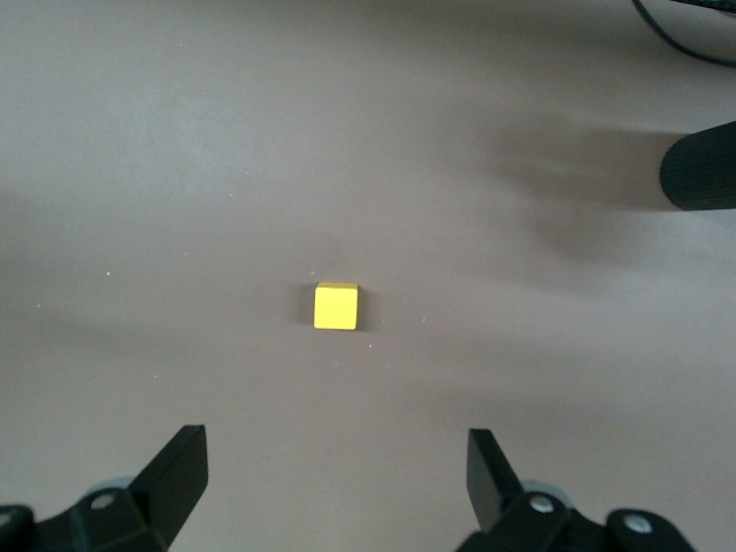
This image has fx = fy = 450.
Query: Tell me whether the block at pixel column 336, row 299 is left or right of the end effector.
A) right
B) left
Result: B) left
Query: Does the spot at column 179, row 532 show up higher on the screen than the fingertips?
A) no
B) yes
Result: A) no
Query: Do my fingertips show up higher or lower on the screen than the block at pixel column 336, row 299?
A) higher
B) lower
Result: B) lower
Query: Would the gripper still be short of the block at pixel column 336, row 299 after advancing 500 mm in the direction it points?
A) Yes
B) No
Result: B) No
